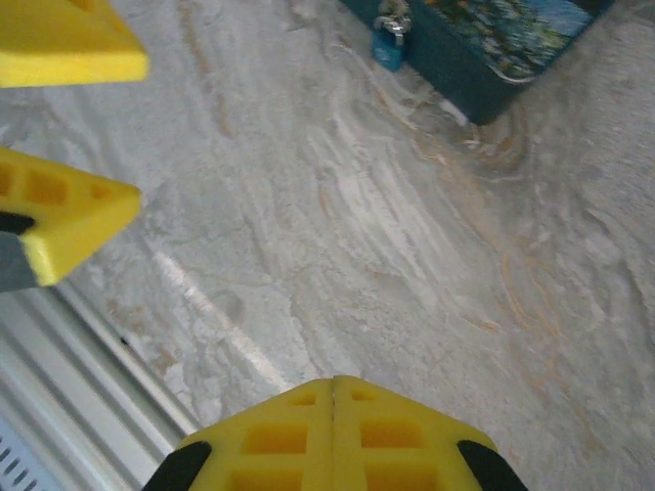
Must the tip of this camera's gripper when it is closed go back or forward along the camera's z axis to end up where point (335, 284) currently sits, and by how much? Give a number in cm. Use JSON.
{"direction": "forward", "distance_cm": 18.9}

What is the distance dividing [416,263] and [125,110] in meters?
0.25

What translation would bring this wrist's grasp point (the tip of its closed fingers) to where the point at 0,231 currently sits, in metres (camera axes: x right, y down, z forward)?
(-0.083, -0.039, 0.005)

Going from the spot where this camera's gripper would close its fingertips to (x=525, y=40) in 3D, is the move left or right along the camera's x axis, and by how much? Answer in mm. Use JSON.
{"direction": "right", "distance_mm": 97}

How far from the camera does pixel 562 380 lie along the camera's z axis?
261 millimetres

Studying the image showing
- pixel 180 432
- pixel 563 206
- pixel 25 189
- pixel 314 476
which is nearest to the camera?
pixel 314 476

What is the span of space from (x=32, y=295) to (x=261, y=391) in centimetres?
20.0

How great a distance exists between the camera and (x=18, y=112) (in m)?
0.32

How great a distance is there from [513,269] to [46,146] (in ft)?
1.20

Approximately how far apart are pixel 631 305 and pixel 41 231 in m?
0.32

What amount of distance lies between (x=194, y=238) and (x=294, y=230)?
0.248 ft

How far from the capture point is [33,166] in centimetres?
11.1

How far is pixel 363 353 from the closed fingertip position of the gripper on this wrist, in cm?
19.1

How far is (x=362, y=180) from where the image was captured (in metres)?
0.28

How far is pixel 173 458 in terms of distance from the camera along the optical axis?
0.06 meters

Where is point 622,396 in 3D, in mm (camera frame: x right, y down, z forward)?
(190, 98, 256)

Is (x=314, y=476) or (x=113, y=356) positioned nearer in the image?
(x=314, y=476)

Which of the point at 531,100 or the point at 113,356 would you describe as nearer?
the point at 531,100

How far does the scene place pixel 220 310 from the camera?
0.29 m

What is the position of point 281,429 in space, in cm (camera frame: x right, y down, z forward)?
(-0.8, 3.3, 7.2)

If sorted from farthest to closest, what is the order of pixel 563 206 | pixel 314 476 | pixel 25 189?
pixel 563 206, pixel 25 189, pixel 314 476

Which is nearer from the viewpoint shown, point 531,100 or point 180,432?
point 531,100

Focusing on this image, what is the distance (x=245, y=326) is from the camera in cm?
29.1

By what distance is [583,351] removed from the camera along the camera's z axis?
0.26 meters

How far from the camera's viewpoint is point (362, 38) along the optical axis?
0.930ft

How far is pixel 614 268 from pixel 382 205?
0.515ft

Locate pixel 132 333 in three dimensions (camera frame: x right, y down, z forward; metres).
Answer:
(-0.149, 0.067, 0.302)
